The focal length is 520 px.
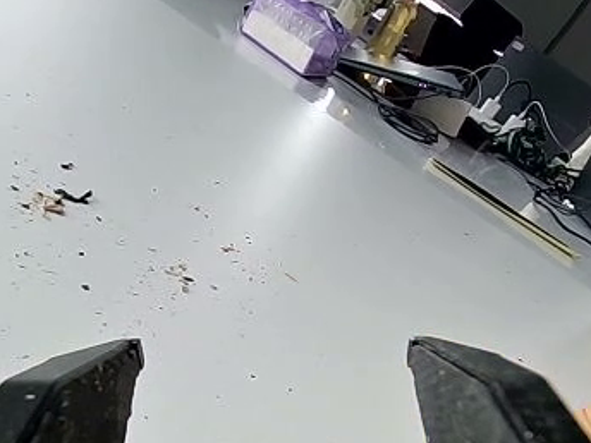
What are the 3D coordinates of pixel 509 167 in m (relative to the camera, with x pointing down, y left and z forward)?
(-0.100, -0.420, 1.102)

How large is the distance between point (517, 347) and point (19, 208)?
0.29m

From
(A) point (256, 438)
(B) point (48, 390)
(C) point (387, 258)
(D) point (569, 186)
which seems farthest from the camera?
(D) point (569, 186)

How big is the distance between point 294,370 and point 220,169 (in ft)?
0.48

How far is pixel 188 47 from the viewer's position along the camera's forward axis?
18.56 inches

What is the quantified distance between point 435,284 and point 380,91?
0.62 metres

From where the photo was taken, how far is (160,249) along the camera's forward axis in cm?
20.8

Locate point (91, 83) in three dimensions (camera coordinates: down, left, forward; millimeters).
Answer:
(-75, 113, 301)

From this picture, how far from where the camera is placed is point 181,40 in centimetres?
47.6

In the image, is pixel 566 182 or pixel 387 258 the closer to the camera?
pixel 387 258

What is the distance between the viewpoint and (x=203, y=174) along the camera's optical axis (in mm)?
284

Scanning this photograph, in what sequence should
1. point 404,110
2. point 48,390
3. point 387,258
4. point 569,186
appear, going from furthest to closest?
point 569,186 → point 404,110 → point 387,258 → point 48,390

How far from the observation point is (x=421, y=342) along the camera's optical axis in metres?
0.10

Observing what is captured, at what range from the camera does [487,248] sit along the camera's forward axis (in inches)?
19.02

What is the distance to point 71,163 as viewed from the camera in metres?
0.22

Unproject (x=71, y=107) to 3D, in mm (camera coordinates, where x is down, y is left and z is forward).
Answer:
(-55, 111, 265)

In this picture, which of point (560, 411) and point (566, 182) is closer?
point (560, 411)

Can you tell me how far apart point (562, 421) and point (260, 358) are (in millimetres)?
131

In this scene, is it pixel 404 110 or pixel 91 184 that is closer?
pixel 91 184

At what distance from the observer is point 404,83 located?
942 mm

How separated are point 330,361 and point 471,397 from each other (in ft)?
0.45

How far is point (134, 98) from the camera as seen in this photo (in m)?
0.32

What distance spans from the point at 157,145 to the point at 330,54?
0.45m
